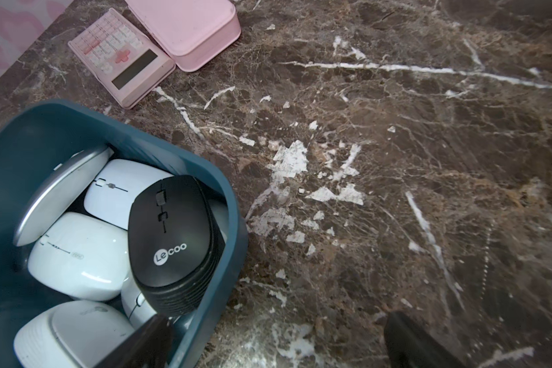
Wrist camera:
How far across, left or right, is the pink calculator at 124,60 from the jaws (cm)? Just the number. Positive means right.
-18.9
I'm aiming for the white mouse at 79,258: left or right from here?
left
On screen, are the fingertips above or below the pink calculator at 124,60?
below
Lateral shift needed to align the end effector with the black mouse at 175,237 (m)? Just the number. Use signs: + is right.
-0.066
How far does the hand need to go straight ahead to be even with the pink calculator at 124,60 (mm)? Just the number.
252
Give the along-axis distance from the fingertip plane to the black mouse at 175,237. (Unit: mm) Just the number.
56
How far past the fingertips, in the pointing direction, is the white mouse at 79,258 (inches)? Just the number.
3.1
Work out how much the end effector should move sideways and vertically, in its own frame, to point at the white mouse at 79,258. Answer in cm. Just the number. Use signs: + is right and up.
[-16.0, -3.3]
